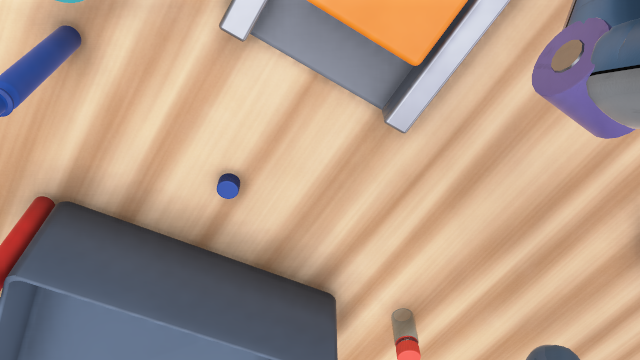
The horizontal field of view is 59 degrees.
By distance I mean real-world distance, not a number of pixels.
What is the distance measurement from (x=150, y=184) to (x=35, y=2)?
0.157m

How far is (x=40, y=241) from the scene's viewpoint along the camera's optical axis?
425 mm

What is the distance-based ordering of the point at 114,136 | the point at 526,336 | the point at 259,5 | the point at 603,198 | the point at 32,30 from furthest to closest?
1. the point at 526,336
2. the point at 603,198
3. the point at 114,136
4. the point at 32,30
5. the point at 259,5

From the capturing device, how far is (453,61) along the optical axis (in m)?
0.376

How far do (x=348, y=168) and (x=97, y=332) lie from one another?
0.305 m

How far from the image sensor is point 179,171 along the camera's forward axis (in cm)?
45.7

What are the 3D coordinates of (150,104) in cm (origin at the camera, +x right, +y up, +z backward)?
(-12.7, 5.7, -42.5)

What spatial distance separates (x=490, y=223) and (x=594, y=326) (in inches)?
6.88

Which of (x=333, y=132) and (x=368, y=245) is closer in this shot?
(x=333, y=132)

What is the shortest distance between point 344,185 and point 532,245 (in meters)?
0.178

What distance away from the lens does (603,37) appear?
12.6 centimetres

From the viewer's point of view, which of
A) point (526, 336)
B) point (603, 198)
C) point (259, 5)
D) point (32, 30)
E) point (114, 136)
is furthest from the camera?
point (526, 336)

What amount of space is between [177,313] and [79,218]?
4.56 inches

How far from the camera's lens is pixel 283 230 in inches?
19.27

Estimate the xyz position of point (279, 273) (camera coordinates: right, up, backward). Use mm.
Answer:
(-37, -85, -516)

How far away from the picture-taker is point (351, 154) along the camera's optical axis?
44.8cm

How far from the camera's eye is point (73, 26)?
393 millimetres

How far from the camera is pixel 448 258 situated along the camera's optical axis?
0.506 m

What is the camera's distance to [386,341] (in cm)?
56.5

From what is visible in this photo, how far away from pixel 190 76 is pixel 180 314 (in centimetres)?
17.8

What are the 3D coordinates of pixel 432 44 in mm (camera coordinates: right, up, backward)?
(69, 83, -349)

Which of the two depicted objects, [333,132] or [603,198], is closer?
[333,132]
